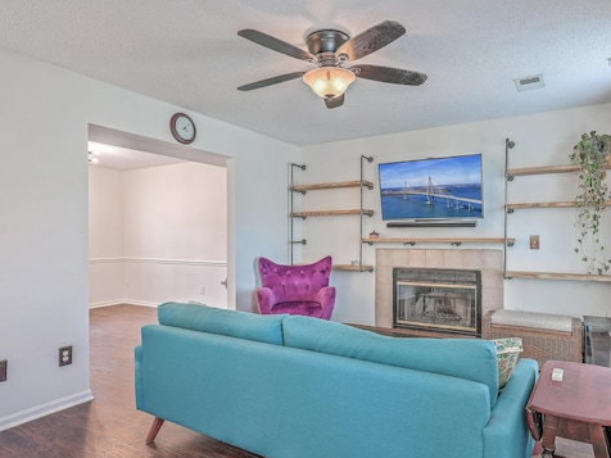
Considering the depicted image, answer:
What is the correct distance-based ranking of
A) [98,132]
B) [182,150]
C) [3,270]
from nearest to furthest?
[3,270]
[98,132]
[182,150]

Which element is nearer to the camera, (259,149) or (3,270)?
(3,270)

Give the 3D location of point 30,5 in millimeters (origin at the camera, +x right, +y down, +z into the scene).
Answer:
(-1449, -1183, 2294)

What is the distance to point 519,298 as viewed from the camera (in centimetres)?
394

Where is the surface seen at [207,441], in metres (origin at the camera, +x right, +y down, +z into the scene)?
(-0.56, 1.24, 2.34)

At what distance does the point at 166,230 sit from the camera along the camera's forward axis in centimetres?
698

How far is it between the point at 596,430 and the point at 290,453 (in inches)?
48.5

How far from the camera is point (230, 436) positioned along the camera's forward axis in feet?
6.63

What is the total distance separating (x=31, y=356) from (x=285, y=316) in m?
2.02

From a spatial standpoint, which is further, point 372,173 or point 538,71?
point 372,173

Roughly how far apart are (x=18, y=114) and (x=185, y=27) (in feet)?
4.41

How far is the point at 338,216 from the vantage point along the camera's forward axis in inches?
203

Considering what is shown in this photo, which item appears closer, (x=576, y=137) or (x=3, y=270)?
(x=3, y=270)

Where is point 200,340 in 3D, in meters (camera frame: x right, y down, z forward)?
(-0.53, 0.58, 2.11)

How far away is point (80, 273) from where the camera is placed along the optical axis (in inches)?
124

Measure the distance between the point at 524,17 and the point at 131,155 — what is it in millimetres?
5488

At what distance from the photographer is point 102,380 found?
3.45 meters

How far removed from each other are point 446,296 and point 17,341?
385 centimetres

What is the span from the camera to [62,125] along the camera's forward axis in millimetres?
3079

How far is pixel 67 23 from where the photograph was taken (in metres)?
2.46

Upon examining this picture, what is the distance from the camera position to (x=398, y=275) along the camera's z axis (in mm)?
4694

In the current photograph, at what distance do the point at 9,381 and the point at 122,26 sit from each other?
236cm

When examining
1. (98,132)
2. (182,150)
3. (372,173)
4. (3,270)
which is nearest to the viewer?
(3,270)
